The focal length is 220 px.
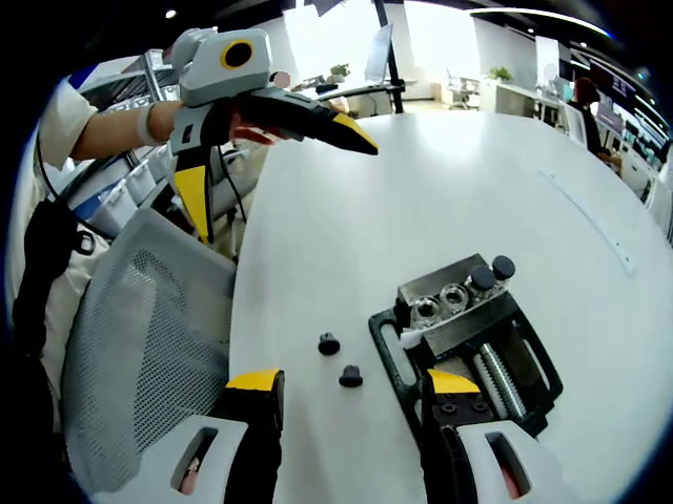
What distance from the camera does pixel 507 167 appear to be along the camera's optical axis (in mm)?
316

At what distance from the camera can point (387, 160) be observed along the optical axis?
37.5cm

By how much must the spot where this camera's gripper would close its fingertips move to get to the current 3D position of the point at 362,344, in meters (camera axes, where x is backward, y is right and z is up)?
(-0.058, 0.009, -0.005)

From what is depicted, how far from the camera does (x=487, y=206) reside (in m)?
0.259

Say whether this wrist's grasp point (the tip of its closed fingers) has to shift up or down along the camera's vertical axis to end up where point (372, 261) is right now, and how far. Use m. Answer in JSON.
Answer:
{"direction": "up", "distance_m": 0.067}

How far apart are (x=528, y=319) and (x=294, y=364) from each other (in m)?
0.225

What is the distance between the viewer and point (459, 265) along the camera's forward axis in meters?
0.166

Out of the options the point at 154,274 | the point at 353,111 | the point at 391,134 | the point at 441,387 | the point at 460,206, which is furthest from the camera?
the point at 353,111

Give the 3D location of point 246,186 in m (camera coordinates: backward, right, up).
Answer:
(-1.256, -0.638, 0.514)

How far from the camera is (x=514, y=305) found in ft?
0.437

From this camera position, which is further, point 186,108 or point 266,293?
point 266,293

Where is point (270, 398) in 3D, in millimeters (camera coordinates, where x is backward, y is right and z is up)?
(-78, -32, -55)

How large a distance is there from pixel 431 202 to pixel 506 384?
0.800ft

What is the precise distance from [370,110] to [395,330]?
9.506ft

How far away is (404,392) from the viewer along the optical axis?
14.8 centimetres

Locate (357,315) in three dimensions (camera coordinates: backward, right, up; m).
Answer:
(-0.202, 0.009, -0.045)

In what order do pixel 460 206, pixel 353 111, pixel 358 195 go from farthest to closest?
pixel 353 111, pixel 358 195, pixel 460 206

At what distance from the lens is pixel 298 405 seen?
6.21 inches

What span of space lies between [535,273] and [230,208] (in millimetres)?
1392

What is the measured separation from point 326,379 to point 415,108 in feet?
14.591

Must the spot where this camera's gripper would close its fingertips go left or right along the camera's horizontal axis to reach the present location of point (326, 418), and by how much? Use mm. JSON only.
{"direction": "left", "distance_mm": 20}

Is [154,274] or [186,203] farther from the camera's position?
[154,274]

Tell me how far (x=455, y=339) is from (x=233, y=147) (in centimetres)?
368.6

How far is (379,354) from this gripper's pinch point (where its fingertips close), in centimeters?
5.4

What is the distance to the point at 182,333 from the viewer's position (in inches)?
7.59

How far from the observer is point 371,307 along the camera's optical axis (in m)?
0.204

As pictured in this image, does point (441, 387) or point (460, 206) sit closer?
point (441, 387)
